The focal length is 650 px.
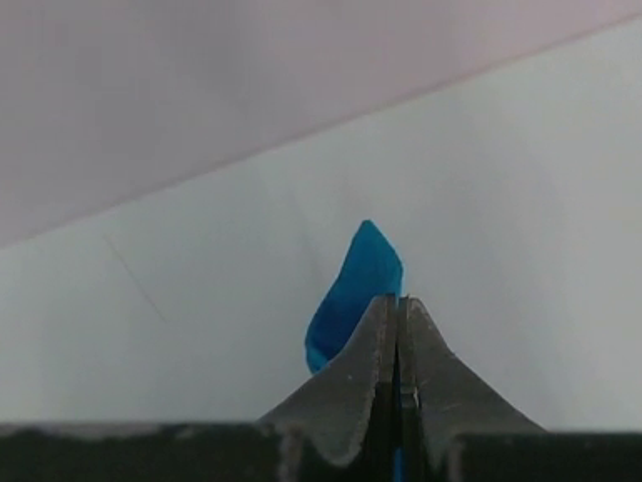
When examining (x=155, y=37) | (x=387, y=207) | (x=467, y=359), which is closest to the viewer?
(x=155, y=37)

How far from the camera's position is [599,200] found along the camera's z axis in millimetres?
331

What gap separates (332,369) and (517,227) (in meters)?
0.258

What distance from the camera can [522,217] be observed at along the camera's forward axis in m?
0.337

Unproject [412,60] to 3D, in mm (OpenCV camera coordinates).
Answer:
(46, -90, 324)

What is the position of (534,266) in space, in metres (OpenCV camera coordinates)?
(0.110, 0.013, 0.327)

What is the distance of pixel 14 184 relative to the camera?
12.45 inches

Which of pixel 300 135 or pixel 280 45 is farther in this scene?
pixel 300 135

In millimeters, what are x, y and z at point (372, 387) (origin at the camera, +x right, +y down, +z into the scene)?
(7, 21, 92)

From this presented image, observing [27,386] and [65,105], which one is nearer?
[65,105]

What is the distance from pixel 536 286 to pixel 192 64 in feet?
0.637

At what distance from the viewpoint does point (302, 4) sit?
26.3 cm

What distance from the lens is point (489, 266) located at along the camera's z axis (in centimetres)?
33.1

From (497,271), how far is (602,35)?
0.153m

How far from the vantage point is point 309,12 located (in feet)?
0.879

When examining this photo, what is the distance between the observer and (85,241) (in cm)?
37.5

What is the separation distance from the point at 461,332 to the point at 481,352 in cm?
1.4

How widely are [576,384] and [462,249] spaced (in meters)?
0.088

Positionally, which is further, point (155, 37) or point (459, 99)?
point (459, 99)

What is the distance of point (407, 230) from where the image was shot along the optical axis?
34.6 cm

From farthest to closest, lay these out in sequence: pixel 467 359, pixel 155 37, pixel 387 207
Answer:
1. pixel 387 207
2. pixel 467 359
3. pixel 155 37

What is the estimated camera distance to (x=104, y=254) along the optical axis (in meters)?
0.372

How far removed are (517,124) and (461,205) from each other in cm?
5.8
